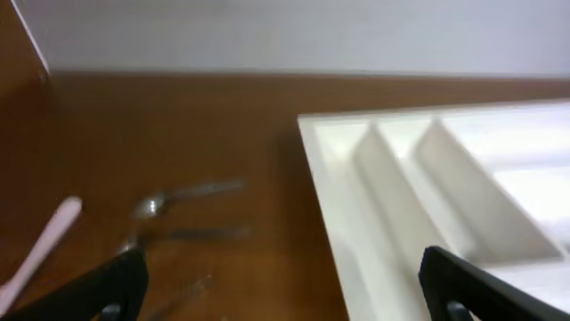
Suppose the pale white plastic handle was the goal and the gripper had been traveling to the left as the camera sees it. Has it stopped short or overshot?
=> stopped short
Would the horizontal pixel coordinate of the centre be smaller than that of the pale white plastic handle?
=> no
